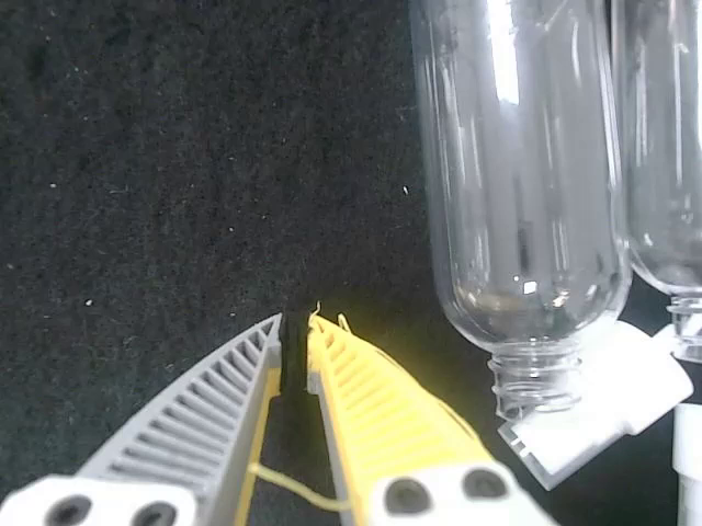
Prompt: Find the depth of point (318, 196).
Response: Estimated at 153 mm.

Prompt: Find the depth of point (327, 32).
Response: Estimated at 156 mm.

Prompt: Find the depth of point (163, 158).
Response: Estimated at 155 mm.

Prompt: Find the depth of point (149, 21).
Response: Estimated at 158 mm.

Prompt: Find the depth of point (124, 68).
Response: Estimated at 157 mm.

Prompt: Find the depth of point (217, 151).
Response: Estimated at 155 mm.

